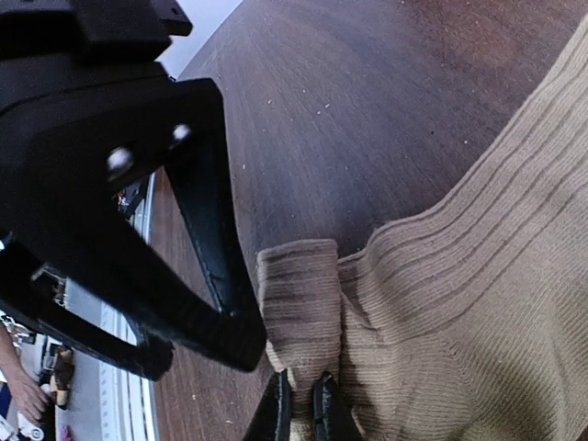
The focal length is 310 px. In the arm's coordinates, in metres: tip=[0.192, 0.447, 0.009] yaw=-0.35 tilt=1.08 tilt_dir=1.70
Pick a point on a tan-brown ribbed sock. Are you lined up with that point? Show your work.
Tan-brown ribbed sock: at (450, 328)
Going straight down, the gripper lands at: (314, 384)
Error right in the image ~ 0.048 m
Error up in the image ~ 0.013 m
Image right, in the arm's axes = (cos(yaw), sin(yaw)) = (cos(-0.35), sin(-0.35)) = (0.939, -0.343)
Image up, in the arm's axes = (-sin(yaw), cos(yaw)) = (0.343, 0.939)
Move = error right * image right + error up * image up = 0.048 * (0.939, -0.343) + 0.013 * (0.343, 0.939) = (0.050, -0.004) m
Goal = tip + move = (0.192, 0.447) + (0.050, -0.004) = (0.242, 0.443) m
Distance to move = sqrt(0.050**2 + (-0.004)**2) = 0.050 m
Lined up (within 0.02 m)? 0.050 >= 0.02, so no
